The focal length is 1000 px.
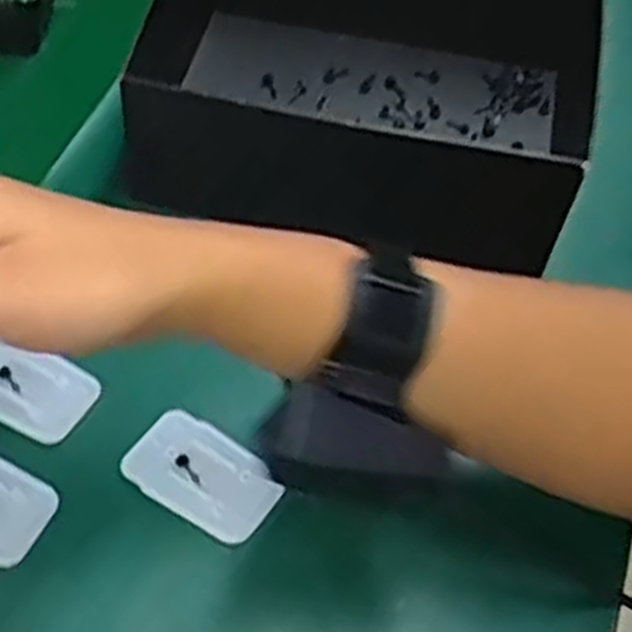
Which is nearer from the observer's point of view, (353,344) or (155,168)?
(353,344)

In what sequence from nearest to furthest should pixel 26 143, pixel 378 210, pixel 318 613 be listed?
1. pixel 318 613
2. pixel 378 210
3. pixel 26 143

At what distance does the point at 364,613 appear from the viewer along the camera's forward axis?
1.375 feet

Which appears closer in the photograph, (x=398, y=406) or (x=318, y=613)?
(x=398, y=406)

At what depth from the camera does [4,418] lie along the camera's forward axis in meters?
0.458

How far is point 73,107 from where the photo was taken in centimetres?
62.1

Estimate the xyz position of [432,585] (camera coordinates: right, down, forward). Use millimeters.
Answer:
(49, 114, 426)

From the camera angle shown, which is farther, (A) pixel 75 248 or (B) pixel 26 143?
(B) pixel 26 143

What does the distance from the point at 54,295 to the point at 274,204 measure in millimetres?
202

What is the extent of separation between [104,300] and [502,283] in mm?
158

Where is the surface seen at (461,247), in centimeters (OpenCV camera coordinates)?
(7.1, -3.4, 49.7)

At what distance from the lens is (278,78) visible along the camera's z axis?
0.620m

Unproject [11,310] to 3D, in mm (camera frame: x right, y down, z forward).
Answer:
(-98, -2, 316)

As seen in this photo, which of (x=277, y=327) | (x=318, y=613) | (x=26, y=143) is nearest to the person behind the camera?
(x=277, y=327)

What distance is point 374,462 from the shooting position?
0.355 m

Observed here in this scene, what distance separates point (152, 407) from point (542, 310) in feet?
0.619

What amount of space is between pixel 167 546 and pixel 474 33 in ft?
1.251

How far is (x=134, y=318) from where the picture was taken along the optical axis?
1.092ft

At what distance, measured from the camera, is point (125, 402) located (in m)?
0.471

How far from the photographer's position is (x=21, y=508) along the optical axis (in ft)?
1.409

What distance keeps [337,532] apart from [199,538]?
0.060m

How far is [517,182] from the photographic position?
18.85 inches

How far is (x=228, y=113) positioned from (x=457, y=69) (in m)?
0.206
